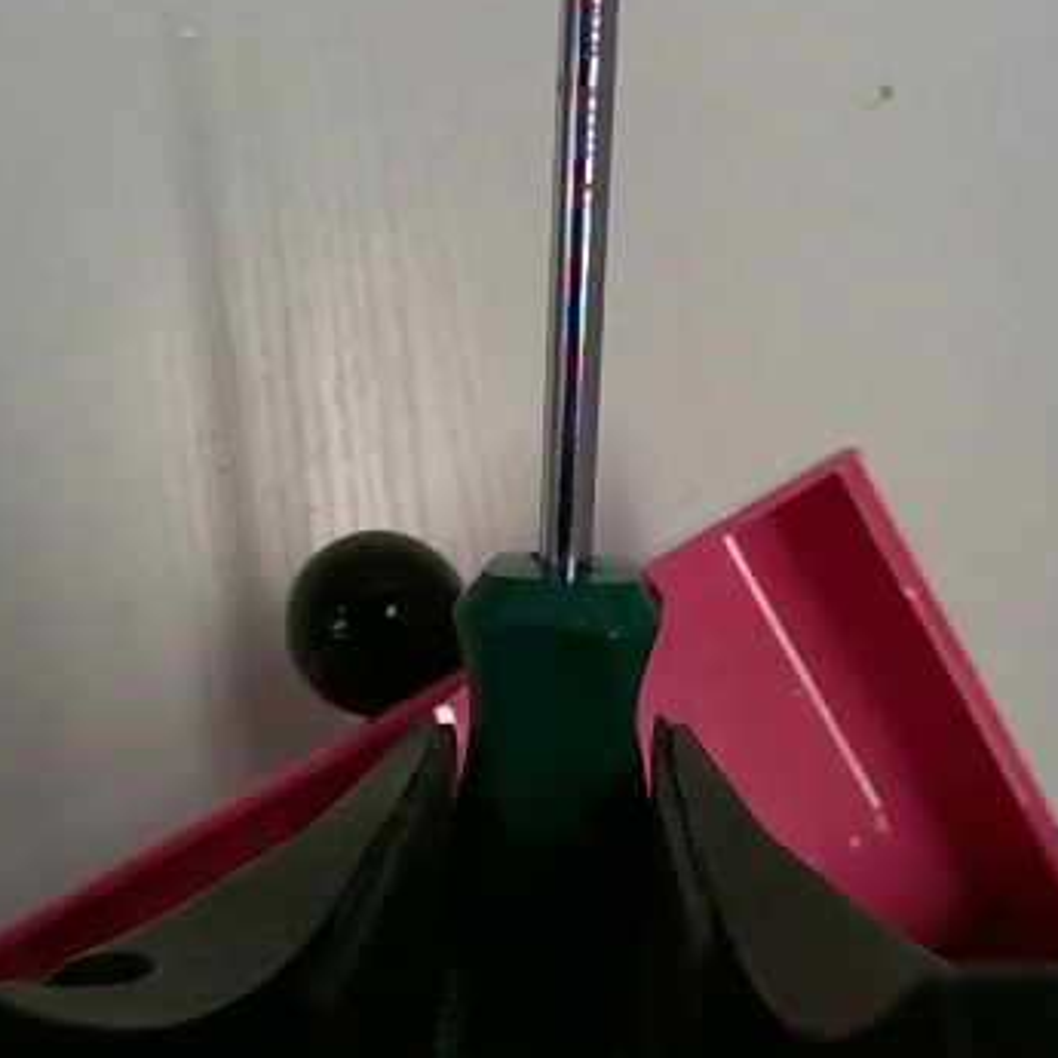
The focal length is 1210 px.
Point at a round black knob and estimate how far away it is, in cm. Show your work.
Location: (369, 617)
Edges: (296, 658), (458, 577)
Apparent span = sqrt((458 - 296)^2 + (658 - 577)^2) = 181 px
Real span: about 2.9 cm
Distance from the camera = focal length * real span / apparent span = 1210 * 2.9 / 181 = 19.4 cm
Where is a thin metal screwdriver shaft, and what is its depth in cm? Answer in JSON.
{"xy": [587, 81], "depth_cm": 11.7}
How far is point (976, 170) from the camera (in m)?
0.33
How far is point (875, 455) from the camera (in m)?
0.32
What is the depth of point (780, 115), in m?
0.31
